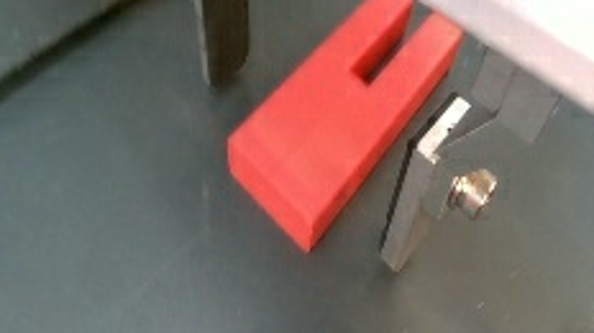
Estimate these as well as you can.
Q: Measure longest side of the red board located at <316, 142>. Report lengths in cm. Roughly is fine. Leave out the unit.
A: 10
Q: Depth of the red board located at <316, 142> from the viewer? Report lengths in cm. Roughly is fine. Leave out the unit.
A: 14
